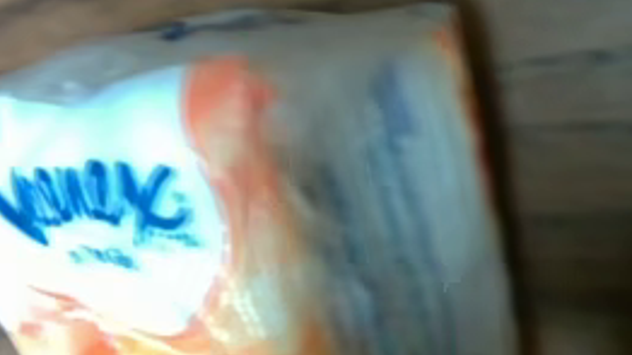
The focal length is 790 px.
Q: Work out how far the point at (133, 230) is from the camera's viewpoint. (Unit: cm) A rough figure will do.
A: 7 centimeters.
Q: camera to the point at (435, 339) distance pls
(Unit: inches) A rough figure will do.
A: 3 inches.
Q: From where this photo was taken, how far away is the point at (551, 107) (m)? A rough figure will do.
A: 0.08 meters.
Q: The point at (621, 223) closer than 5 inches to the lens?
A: Yes.
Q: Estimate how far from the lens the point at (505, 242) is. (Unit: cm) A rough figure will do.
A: 8 centimeters.
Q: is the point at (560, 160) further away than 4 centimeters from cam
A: Yes.
